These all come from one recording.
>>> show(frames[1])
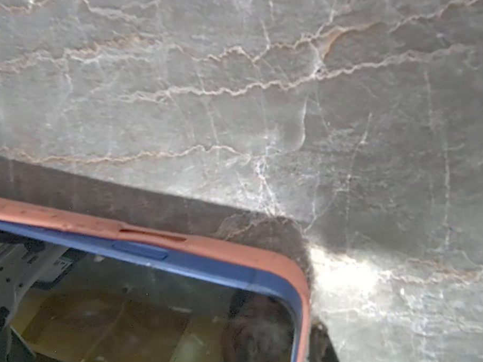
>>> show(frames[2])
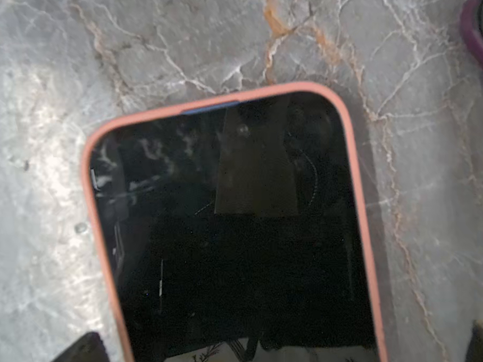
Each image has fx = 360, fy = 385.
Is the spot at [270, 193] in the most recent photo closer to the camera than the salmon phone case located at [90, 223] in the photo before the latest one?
yes

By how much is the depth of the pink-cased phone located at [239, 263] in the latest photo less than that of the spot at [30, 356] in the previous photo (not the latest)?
1.9 inches

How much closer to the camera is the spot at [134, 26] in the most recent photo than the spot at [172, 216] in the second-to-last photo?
0.9 inches

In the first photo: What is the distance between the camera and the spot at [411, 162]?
3.9 inches

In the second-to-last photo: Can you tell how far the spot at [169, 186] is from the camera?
4.8 inches

